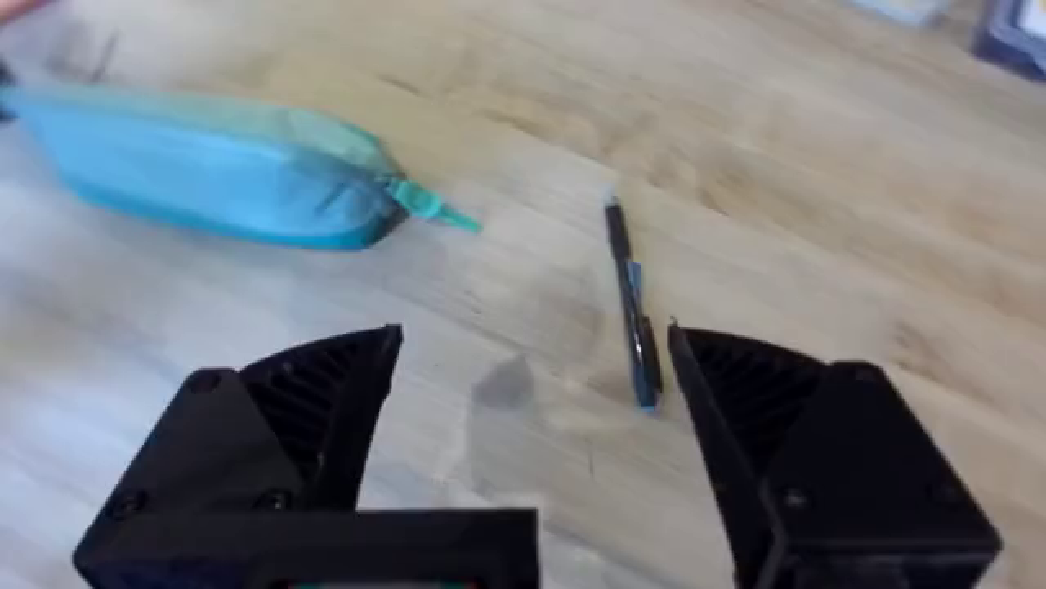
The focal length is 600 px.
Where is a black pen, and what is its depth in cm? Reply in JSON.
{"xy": [630, 277], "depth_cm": 38.1}
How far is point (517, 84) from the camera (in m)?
0.410
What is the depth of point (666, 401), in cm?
37.2
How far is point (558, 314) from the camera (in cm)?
38.5
